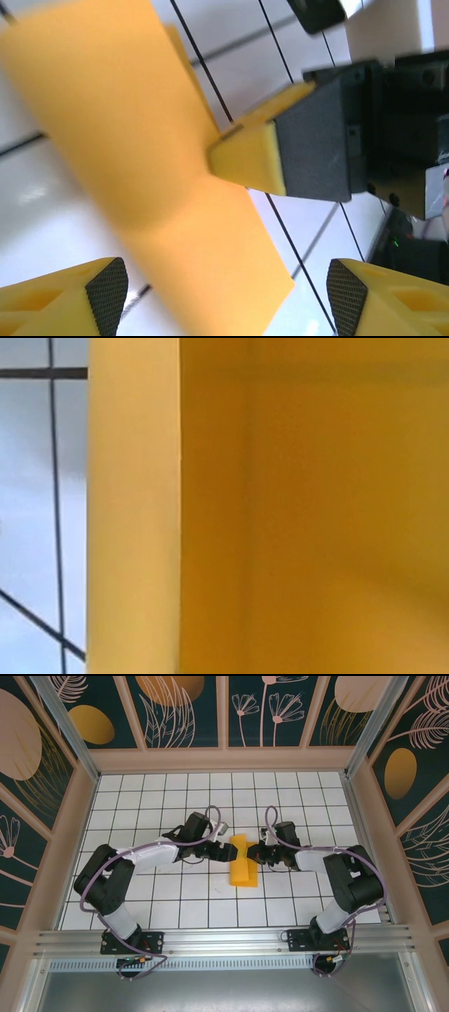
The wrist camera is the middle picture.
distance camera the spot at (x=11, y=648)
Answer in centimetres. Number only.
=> 27.3
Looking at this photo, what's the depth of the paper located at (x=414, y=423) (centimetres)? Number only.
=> 10.7
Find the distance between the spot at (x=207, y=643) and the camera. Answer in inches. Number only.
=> 6.3
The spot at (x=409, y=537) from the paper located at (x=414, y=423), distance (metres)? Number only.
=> 0.020
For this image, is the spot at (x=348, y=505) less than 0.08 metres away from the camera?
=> no
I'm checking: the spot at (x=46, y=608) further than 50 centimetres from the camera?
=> no
